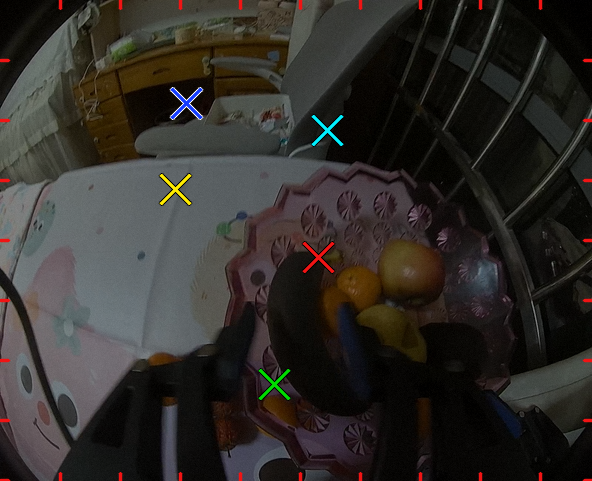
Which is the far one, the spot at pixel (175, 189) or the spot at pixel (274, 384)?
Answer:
the spot at pixel (175, 189)
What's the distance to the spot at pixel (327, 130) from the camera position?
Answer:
17.1 inches
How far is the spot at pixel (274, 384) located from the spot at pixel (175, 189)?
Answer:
10.0 inches
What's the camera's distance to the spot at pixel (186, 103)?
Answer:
44.2 inches
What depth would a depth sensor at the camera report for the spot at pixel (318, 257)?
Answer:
7.0 inches
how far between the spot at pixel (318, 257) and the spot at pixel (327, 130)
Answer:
14.6 inches
